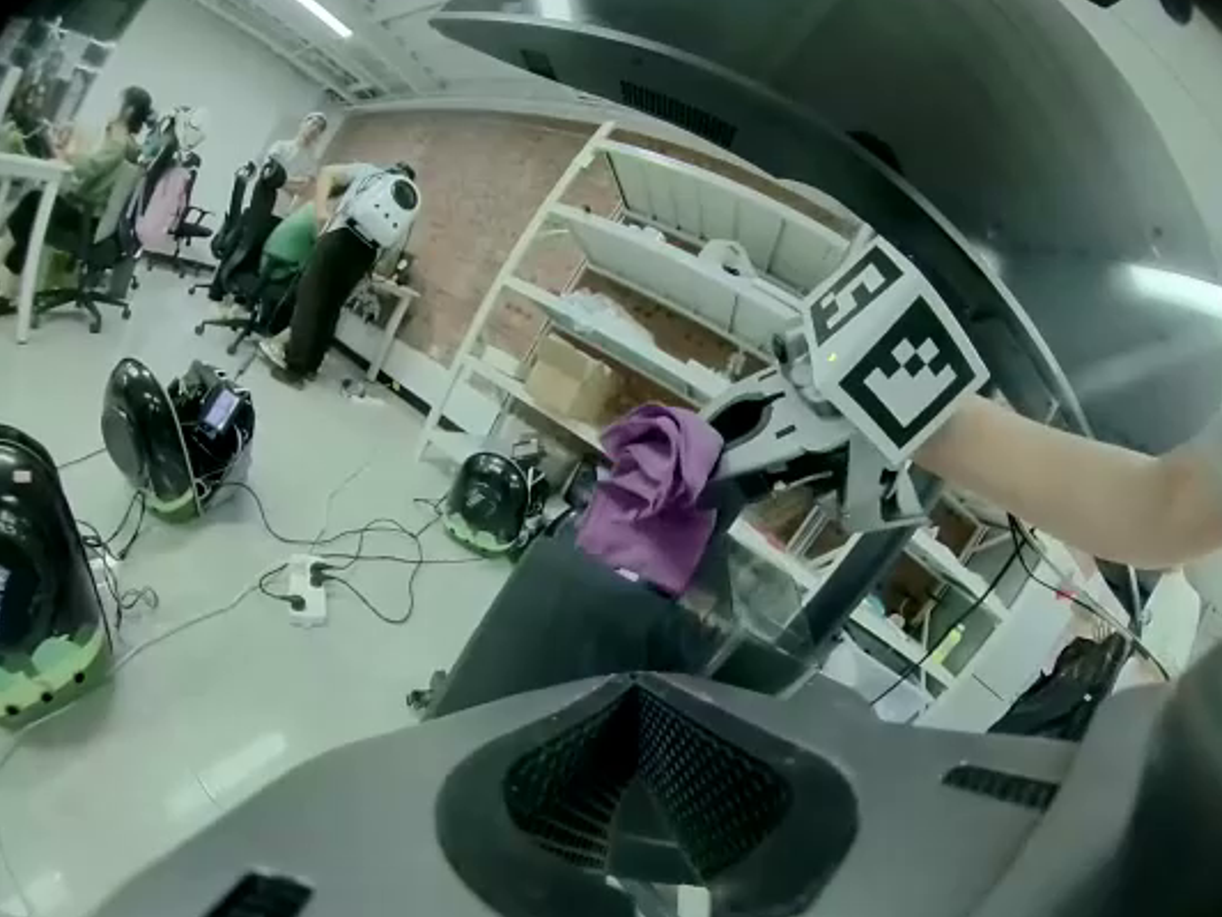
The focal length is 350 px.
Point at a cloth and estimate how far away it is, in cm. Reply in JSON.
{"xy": [662, 442], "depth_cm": 20.5}
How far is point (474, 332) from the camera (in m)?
1.499
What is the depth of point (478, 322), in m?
1.488
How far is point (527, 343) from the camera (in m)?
2.137
